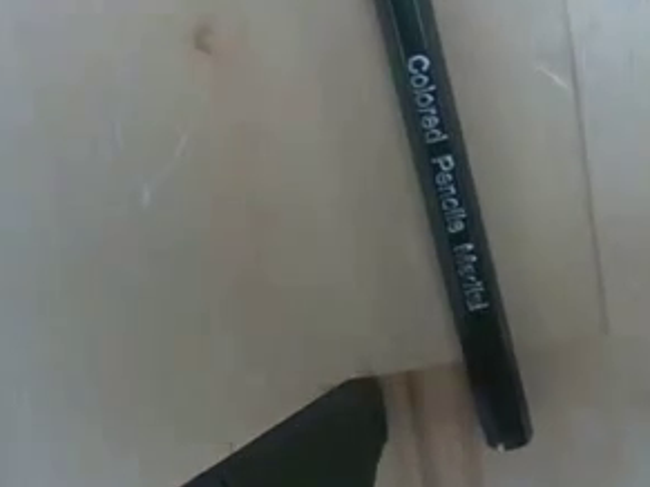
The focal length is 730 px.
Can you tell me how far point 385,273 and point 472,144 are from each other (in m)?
0.022

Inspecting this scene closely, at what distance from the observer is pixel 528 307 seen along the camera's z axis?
101mm

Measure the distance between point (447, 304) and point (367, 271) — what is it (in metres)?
0.012

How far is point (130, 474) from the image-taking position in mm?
112

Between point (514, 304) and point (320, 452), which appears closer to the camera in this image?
point (320, 452)

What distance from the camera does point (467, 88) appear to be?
0.317 ft

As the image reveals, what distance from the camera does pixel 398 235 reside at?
0.101 m

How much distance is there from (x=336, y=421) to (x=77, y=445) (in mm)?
45

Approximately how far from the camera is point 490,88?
0.096m

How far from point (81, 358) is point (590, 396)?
73 mm

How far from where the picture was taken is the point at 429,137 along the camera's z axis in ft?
0.308

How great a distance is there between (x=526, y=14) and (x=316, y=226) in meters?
0.040

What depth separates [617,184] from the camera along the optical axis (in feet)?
0.316

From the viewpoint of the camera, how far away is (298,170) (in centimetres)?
10.1

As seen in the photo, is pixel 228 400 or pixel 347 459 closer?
pixel 347 459

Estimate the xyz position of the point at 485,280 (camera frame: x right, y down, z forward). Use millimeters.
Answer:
(22, 5, 96)

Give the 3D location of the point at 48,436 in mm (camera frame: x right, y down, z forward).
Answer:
(-39, 28, 112)

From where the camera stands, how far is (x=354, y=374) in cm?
10.5

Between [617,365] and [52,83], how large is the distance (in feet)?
0.283

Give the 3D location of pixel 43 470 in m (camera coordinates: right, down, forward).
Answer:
(-0.040, 0.033, 0.113)

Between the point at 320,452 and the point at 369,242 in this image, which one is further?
the point at 369,242
